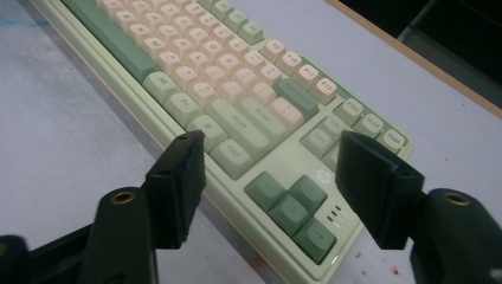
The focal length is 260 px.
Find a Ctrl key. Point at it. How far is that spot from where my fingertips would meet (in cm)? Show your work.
Where the fingertips would meet: at (270, 157), depth ≈ 11.2 cm
Ctrl key: at (229, 155), depth ≈ 15.4 cm
Forward = object depth - fingertip depth = 15.4 - 11.2 = 4.2 cm
Right of the fingertips ≈ -2.2 cm
Down from the fingertips ≈ 0.2 cm
Total distance = sqrt(forward^2 + right^2 + down^2) = sqrt(4.2^2 + (-2.2)^2 + 0.2^2) = 4.7 cm
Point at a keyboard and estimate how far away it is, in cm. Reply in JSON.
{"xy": [187, 60], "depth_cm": 19.5}
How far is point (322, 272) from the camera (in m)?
0.135
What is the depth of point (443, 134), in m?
0.289
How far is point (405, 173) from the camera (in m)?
0.071
